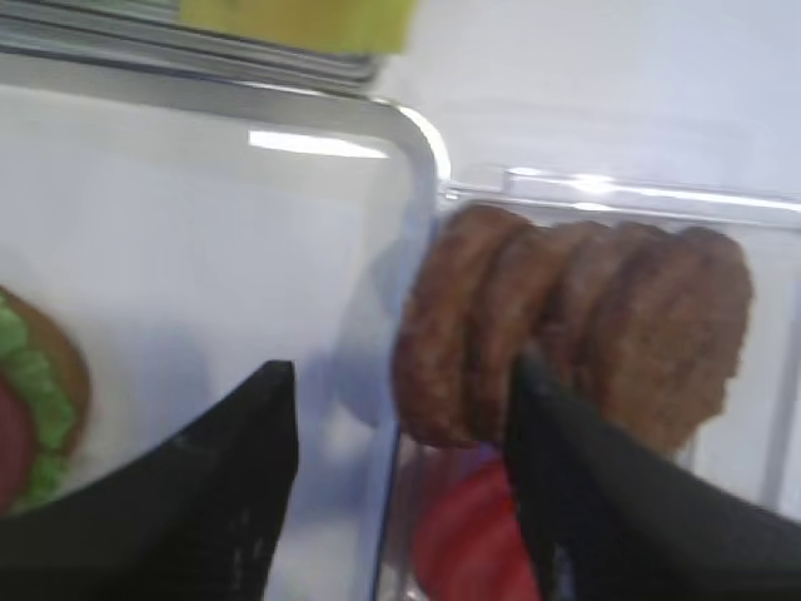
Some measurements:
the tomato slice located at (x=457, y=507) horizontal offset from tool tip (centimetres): 2.0 right
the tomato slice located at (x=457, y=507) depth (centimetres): 21.7
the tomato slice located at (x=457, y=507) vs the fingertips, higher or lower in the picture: lower
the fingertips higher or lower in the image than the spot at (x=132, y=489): higher
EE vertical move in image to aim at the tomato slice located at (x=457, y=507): down
